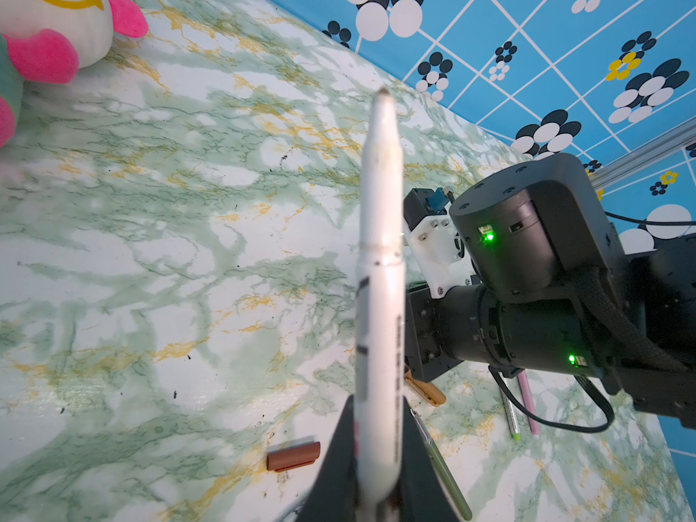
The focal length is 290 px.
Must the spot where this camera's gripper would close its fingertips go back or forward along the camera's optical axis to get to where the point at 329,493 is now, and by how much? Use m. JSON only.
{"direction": "back", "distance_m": 0.035}

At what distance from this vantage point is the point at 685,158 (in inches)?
23.35

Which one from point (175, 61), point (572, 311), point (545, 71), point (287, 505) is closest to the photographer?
point (572, 311)

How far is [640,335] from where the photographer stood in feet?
0.401

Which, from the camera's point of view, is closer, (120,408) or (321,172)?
(120,408)

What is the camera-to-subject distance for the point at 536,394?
0.410 m

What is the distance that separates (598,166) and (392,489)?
0.979 meters

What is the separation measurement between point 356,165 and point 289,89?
0.417ft

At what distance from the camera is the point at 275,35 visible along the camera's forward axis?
1.330 ft

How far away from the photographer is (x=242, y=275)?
0.935 feet

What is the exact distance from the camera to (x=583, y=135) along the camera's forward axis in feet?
2.081

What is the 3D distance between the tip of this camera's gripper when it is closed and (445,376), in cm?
28.8

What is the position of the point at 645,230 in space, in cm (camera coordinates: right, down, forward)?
(72.3, -6.7, 64.0)

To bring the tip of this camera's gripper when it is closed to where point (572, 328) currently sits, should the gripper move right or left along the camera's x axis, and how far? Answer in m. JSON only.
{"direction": "right", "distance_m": 0.114}

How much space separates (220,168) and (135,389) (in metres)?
0.191

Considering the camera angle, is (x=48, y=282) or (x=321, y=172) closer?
(x=48, y=282)

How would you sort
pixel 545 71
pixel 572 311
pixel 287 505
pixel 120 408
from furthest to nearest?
pixel 545 71 → pixel 287 505 → pixel 120 408 → pixel 572 311

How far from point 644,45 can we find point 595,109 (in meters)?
0.130

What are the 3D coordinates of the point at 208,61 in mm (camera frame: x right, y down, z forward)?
(-160, -218, 343)

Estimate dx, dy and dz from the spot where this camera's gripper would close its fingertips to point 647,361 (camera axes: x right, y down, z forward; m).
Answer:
(0.126, -0.002, 0.024)

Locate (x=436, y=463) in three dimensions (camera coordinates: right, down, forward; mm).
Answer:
(92, 191, 302)

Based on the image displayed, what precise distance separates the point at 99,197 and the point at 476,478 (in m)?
0.443

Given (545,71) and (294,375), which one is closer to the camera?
(294,375)

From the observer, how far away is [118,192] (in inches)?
10.35

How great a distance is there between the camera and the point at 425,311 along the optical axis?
0.233m

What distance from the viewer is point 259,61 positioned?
376 mm

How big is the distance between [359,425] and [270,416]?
224 millimetres
